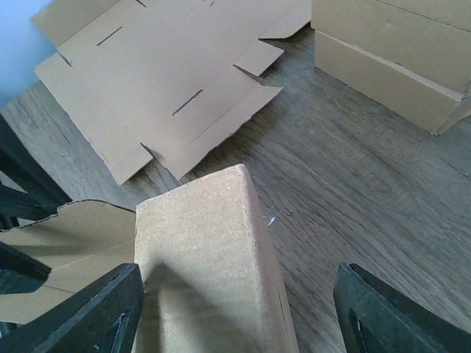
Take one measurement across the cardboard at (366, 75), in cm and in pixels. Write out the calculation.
Physical span ~ 18.8 cm
Endpoints: (315, 52), (460, 119)
Span in the image = sqrt((460 - 315)**2 + (119 - 52)**2) = 160 px
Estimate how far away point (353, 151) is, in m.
0.34
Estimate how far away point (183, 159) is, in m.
0.37
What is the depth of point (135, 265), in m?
0.09
